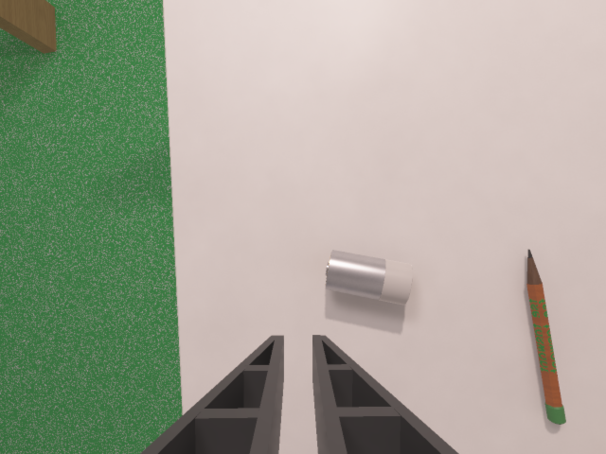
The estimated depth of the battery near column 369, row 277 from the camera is 7.2 inches.
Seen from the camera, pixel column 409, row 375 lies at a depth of 8.0 inches.
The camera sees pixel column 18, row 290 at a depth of 48.7 inches.
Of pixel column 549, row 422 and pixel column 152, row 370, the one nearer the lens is pixel column 549, row 422.
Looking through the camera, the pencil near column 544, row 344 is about 7.3 inches away.
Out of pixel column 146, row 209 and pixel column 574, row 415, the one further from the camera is pixel column 146, row 209.
